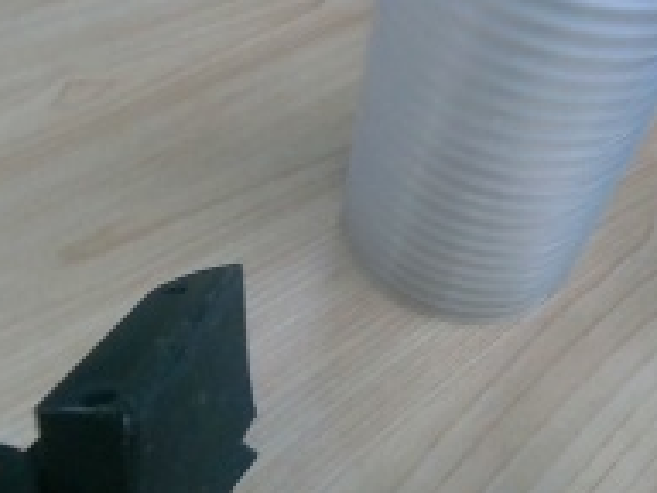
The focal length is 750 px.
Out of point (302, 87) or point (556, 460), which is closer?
point (556, 460)

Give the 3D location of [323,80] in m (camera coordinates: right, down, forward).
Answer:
(-0.001, -0.058, 0.267)

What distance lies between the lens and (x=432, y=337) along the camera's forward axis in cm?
19.6

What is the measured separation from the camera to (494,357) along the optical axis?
0.193m

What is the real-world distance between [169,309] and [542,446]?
11.9 centimetres

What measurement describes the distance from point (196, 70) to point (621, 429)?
0.179m

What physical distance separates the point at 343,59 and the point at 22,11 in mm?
111

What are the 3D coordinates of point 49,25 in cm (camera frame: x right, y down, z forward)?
(-9.3, -7.5, 27.2)

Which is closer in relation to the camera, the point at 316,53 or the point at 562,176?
the point at 562,176

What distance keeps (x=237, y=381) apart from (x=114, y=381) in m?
0.027

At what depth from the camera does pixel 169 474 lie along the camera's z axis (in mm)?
77

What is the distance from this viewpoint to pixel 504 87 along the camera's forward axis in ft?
0.478

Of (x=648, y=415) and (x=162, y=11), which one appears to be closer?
(x=648, y=415)

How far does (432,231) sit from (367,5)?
152 millimetres

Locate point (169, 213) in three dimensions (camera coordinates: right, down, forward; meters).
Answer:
(-0.044, -0.009, 0.218)

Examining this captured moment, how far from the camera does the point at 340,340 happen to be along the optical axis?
0.193 m

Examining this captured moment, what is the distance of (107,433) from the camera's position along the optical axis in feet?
0.228

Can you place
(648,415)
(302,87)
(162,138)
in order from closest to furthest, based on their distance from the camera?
1. (648,415)
2. (162,138)
3. (302,87)

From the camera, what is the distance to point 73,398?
72 mm

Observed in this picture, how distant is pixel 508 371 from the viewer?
0.190 metres

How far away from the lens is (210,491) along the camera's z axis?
0.292 ft

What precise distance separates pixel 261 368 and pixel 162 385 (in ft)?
0.366

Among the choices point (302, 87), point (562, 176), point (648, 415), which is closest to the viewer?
point (562, 176)
